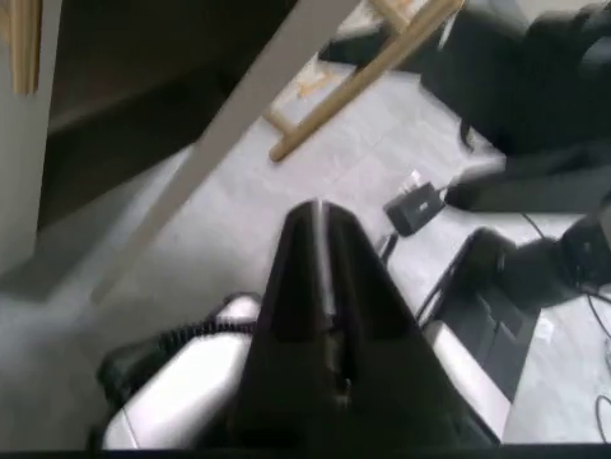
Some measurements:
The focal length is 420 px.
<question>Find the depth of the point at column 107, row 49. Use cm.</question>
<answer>Close to 39.6 cm.</answer>
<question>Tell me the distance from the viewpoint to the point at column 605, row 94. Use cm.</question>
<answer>Maybe 16.9 cm.</answer>
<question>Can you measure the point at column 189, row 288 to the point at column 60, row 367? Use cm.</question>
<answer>Straight line: 24.9 cm.</answer>
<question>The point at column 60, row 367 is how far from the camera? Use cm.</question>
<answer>Estimated at 61.0 cm.</answer>
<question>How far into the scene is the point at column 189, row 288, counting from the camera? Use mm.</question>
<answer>It's 781 mm away.</answer>
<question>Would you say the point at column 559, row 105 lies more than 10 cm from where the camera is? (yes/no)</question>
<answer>yes</answer>
